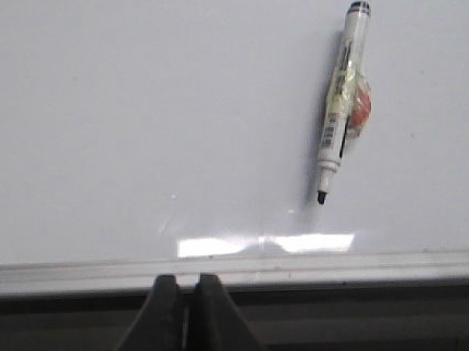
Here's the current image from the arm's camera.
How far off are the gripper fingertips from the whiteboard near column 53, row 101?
25.9 cm

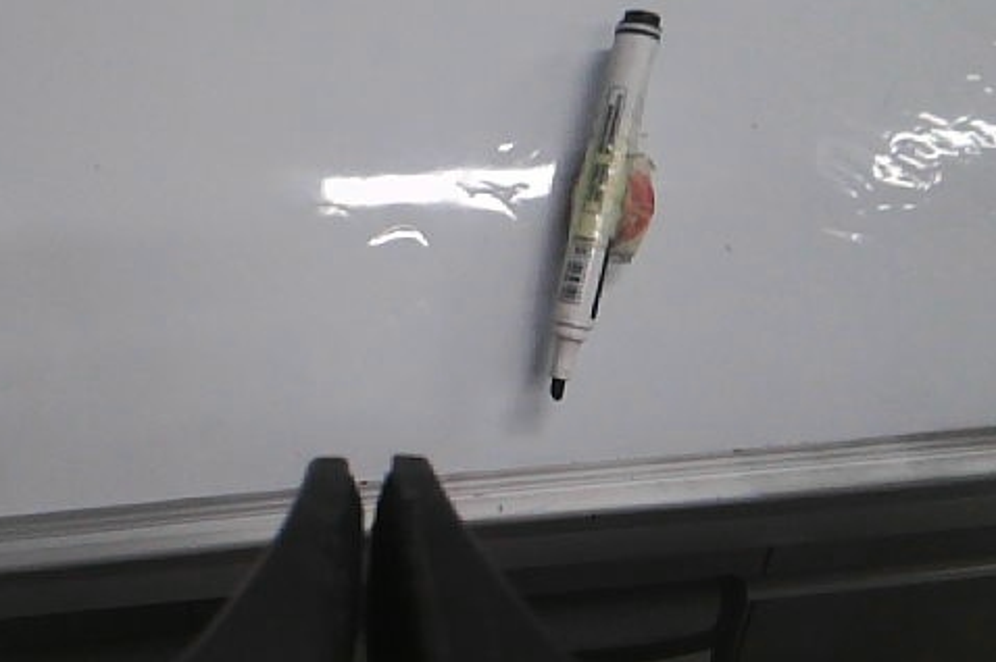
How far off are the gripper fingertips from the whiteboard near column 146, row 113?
26.3 cm

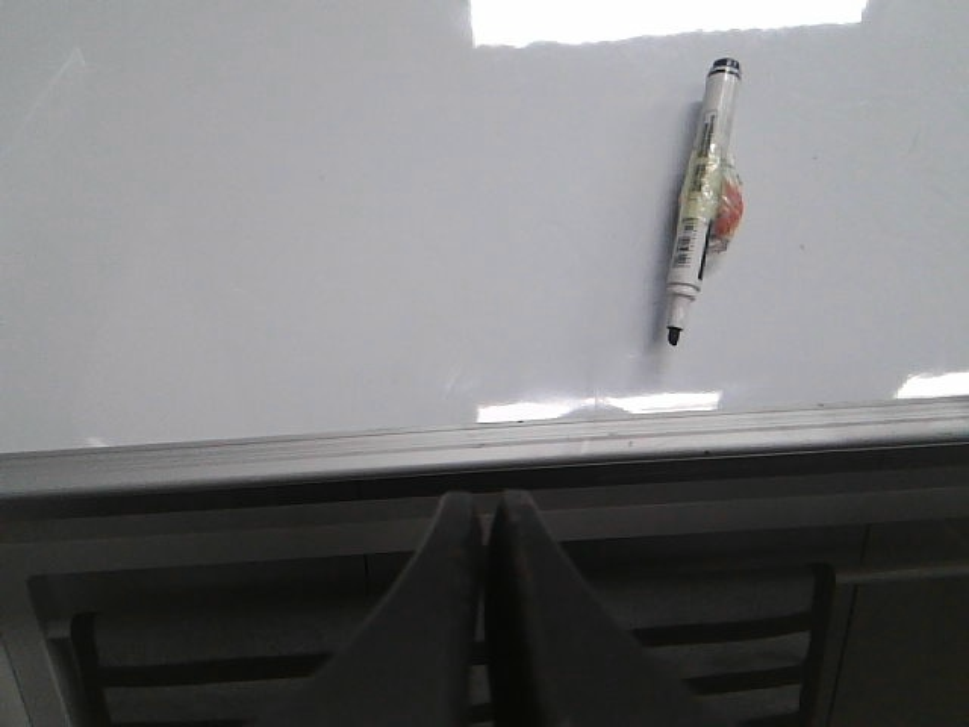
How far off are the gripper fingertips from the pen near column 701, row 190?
25.5 cm

